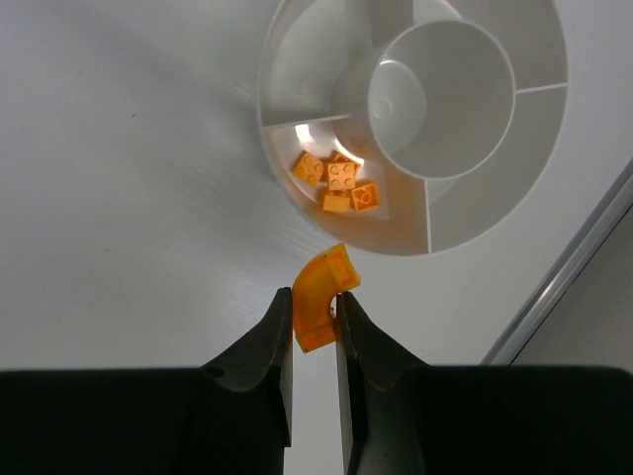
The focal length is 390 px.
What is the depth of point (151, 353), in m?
0.298
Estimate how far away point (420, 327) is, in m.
0.324
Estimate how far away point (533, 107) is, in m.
0.193
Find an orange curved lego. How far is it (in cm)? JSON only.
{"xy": [328, 274], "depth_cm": 14.3}
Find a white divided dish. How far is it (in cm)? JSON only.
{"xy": [440, 94], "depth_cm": 22.0}
